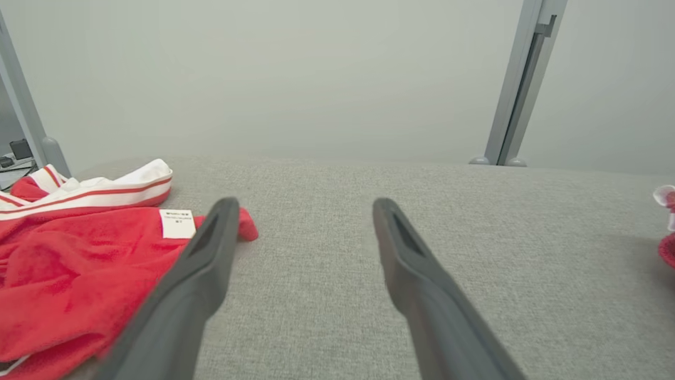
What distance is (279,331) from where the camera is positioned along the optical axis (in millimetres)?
206

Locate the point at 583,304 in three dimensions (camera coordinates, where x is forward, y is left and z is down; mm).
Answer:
(227, -156, 73)

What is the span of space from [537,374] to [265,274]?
6.74 inches

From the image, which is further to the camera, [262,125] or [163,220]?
[262,125]

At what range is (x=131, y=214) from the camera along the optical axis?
26.5 centimetres

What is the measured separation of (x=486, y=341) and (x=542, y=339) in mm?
177

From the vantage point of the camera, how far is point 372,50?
0.611 m

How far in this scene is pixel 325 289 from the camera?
0.233 meters

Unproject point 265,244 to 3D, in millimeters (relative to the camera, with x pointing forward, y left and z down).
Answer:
(272, 57, 43)

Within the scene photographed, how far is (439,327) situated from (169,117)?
2.485 feet

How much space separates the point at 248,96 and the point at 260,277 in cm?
50.7

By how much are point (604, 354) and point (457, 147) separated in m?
0.533

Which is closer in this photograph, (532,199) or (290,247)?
(290,247)

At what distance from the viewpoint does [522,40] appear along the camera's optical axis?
59.0 centimetres

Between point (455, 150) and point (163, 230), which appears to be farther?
point (455, 150)

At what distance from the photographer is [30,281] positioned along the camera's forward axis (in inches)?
7.63

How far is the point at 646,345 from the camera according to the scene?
203mm

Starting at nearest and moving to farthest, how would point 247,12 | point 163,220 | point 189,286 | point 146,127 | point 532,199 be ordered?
point 189,286
point 163,220
point 532,199
point 247,12
point 146,127

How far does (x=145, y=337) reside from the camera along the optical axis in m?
0.059

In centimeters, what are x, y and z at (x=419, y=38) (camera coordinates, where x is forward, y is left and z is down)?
(59.7, -13.8, -25.8)

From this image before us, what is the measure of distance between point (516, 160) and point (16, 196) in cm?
76.2

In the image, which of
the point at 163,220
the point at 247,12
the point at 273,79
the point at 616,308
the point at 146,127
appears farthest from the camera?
the point at 146,127

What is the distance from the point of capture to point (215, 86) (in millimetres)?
663
